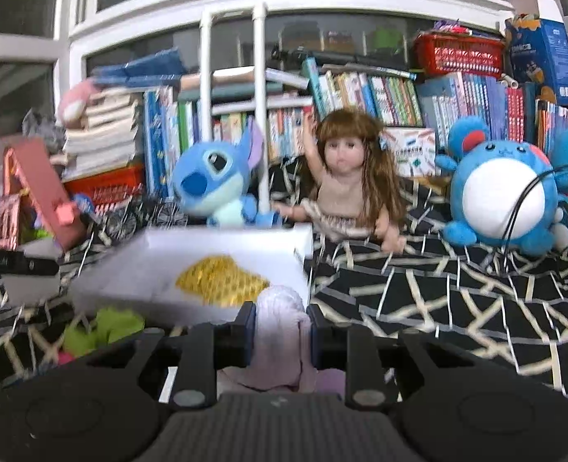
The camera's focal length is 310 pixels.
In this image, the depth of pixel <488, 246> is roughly 444 mm.
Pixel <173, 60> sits 637 mm from the camera.
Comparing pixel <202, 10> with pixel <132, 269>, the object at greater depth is pixel <202, 10>.
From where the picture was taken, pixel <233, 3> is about 646 mm away.
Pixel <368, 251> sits 473 mm from the camera.
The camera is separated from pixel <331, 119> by 476 mm.
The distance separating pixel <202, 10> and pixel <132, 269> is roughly 690 mm.
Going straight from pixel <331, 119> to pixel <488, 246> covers 341 mm.
